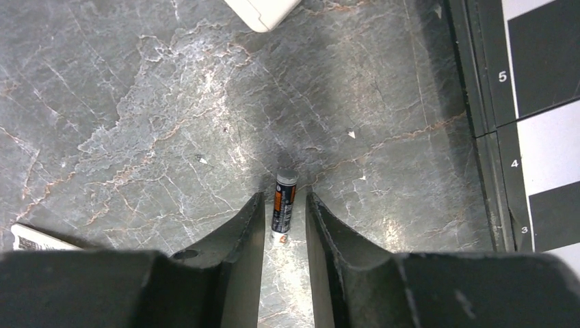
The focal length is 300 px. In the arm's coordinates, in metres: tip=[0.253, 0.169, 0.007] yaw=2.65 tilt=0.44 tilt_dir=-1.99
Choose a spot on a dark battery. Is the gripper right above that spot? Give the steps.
Dark battery: at (286, 179)
Spot straight below the gripper: (285, 198)
Error right in the image ~ 0.001 m
Error up in the image ~ 0.013 m
Image right, in the arm's axes = (cos(yaw), sin(yaw)) = (cos(2.65), sin(2.65)) = (-0.882, 0.472)
Image up, in the arm's axes = (-sin(yaw), cos(yaw)) = (-0.472, -0.882)
Move = error right * image right + error up * image up = 0.001 * (-0.882, 0.472) + 0.013 * (-0.472, -0.882) = (-0.007, -0.011) m
Goal = tip + move = (0.253, 0.169) + (-0.007, -0.011) = (0.246, 0.158) m
Length of the move = sqrt((-0.007)**2 + (-0.011)**2) = 0.013 m
Lined up (within 0.02 m)? 0.013 < 0.02, so yes
